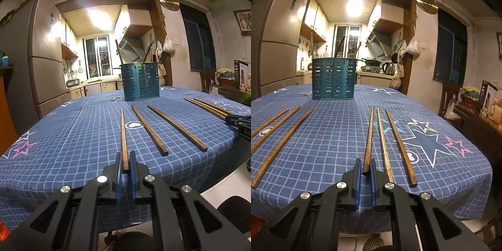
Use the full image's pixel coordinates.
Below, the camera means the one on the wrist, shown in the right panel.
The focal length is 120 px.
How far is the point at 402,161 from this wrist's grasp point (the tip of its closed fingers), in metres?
0.050

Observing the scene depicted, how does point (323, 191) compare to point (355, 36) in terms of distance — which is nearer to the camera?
point (323, 191)

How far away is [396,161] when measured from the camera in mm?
145

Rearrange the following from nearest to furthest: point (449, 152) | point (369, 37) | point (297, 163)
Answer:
point (297, 163)
point (449, 152)
point (369, 37)

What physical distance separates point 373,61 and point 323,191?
2271 millimetres

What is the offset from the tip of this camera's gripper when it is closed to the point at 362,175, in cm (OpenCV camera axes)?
(-0.2, 1.0, -0.9)

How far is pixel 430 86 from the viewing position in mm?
1453

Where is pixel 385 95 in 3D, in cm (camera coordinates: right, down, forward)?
(4.1, -13.9, 53.3)

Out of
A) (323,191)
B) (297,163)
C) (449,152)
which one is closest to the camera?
(323,191)

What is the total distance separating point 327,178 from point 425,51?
164.5 centimetres

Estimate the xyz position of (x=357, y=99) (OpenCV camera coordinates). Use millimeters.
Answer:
(-64, -88, 396)

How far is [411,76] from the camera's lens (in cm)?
133.5

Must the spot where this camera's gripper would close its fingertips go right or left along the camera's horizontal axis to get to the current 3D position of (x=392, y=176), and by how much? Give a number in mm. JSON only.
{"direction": "right", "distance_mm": 29}

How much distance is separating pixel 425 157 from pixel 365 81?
1.540 meters

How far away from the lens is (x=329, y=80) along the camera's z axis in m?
0.336

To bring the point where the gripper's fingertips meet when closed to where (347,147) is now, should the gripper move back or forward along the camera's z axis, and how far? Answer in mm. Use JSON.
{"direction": "forward", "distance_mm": 32}

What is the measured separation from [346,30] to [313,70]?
3.525m

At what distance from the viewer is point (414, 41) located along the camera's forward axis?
1106 mm

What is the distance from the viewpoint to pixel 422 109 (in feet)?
1.345

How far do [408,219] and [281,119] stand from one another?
11.26 inches

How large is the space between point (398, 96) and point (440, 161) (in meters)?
0.440

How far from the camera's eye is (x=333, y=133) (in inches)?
7.33

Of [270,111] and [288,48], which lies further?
[288,48]

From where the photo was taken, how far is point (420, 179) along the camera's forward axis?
4.77 inches

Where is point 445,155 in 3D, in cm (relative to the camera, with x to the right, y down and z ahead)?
(11.5, 4.8, 16.8)

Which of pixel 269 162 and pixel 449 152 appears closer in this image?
pixel 269 162

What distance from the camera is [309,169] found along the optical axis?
0.362 feet
